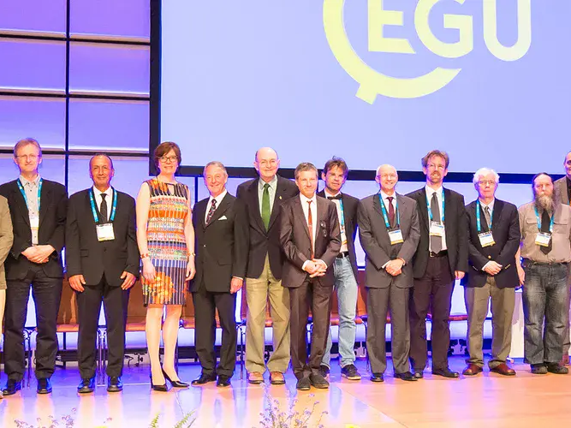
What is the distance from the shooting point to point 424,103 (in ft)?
20.6

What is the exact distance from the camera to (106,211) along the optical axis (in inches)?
188

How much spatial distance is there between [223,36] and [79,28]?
1.11 m

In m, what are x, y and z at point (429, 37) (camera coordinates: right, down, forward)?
(1.04, -1.27, 6.37)

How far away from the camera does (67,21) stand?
6380 mm

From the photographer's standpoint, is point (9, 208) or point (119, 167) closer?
point (9, 208)

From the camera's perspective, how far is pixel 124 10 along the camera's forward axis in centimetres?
646

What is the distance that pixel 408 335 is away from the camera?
17.4 feet

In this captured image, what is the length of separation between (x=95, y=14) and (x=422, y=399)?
12.1ft

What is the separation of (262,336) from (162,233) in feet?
2.84

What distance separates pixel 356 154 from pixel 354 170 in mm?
116

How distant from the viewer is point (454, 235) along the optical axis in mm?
5326

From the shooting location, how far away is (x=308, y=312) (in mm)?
5299

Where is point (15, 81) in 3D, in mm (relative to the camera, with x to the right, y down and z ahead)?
(-1893, -931, 6311)

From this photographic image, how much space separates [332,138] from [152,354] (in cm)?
207

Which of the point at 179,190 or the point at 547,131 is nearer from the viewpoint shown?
the point at 179,190

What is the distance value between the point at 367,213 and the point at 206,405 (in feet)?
5.06

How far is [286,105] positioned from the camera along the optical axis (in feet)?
20.0

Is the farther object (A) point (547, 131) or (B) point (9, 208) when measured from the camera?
(A) point (547, 131)

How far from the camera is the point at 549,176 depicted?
5.71 meters

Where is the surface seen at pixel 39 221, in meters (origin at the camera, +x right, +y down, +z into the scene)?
(-1.30, 0.04, 4.77)
